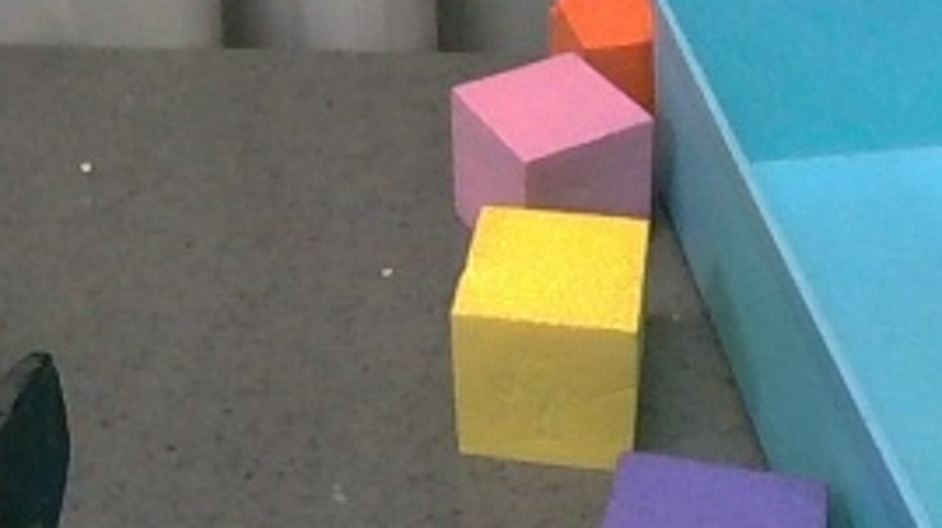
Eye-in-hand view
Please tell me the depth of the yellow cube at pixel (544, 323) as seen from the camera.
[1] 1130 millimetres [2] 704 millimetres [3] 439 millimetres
3
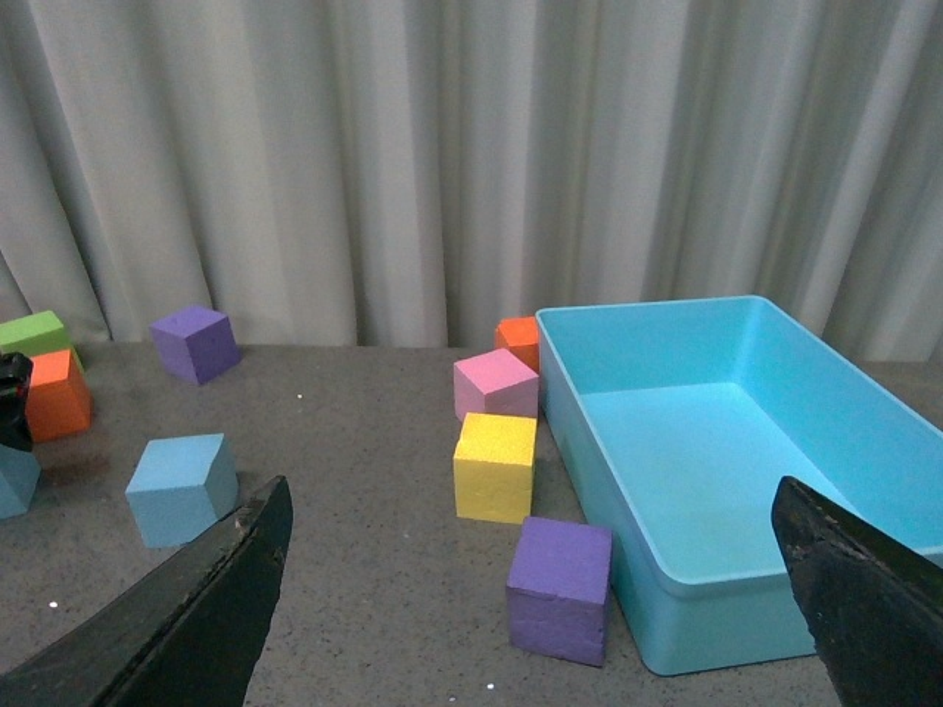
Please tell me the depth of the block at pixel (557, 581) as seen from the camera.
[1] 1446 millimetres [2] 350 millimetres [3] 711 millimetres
2
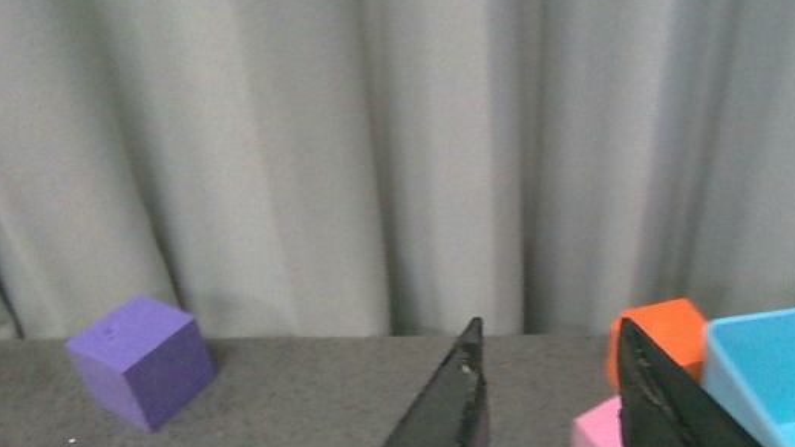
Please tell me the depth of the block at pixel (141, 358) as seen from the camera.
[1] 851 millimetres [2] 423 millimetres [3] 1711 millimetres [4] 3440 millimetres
2
